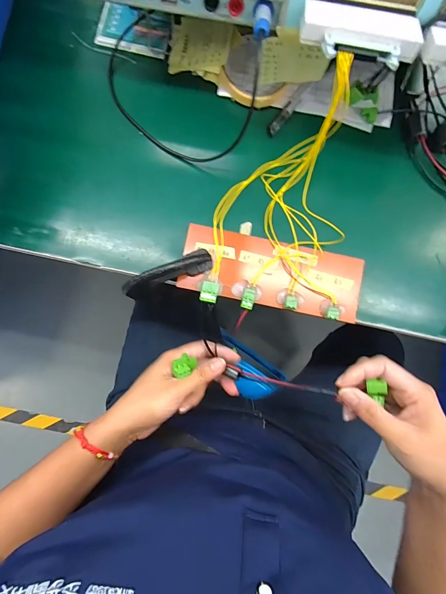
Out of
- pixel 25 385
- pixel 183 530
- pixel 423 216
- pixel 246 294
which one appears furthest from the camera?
pixel 25 385

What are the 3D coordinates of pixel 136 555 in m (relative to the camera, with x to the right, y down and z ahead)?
(-0.055, 0.164, 0.193)

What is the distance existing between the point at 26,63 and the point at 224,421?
51.1cm

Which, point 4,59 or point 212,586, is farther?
point 4,59

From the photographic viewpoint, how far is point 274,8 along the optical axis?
0.875 ft

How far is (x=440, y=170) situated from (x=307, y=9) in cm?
23.8

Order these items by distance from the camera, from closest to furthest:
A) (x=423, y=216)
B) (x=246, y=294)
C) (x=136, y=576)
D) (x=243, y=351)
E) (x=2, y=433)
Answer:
(x=136, y=576) < (x=246, y=294) < (x=423, y=216) < (x=243, y=351) < (x=2, y=433)

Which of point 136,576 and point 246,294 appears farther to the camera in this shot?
point 246,294

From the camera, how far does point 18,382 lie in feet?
3.31

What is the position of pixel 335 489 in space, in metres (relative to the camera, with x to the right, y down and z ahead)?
(0.158, 0.271, 0.426)

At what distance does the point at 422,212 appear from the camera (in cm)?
40.9

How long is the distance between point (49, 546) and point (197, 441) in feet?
0.62

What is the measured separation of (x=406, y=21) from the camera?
25.4 cm

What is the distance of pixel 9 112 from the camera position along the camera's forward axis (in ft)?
1.19

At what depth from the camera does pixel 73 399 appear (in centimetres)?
102.7

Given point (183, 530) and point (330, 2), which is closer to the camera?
point (183, 530)

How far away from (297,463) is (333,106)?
40.8 cm

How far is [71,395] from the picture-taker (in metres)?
1.03

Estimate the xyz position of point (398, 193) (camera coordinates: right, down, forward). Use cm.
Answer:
(24.2, -14.3, 41.8)

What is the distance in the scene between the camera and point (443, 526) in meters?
0.28

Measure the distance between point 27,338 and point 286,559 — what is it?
1.08 m

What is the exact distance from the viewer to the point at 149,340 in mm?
568

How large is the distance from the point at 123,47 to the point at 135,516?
0.48 meters
